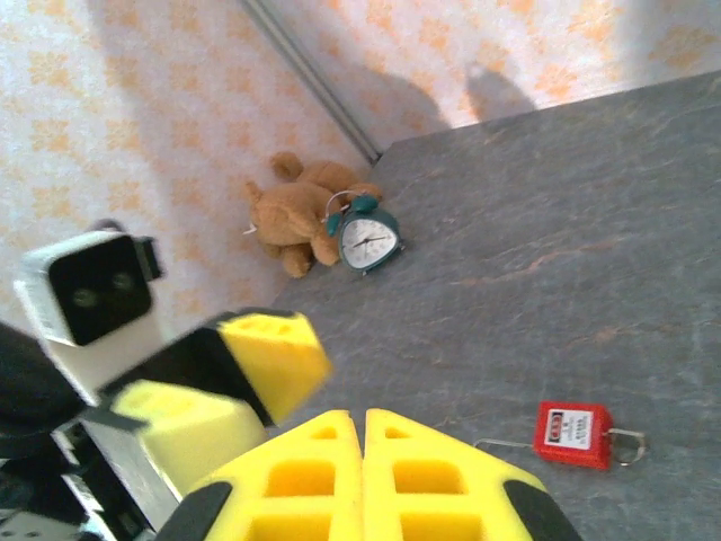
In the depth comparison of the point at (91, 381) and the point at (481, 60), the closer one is the point at (91, 381).
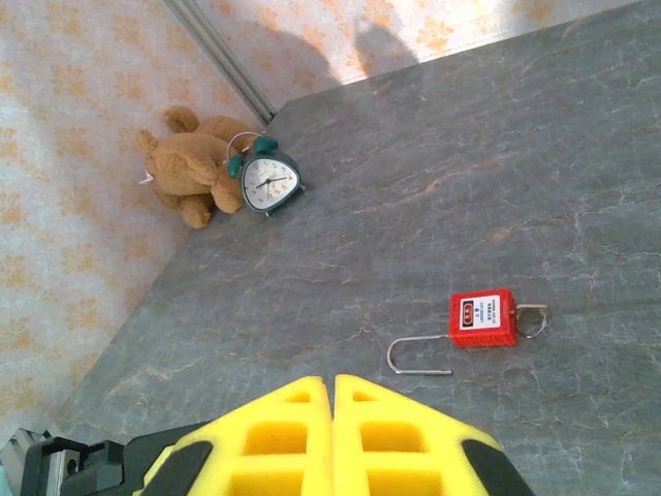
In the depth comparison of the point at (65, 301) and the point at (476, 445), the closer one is the point at (476, 445).
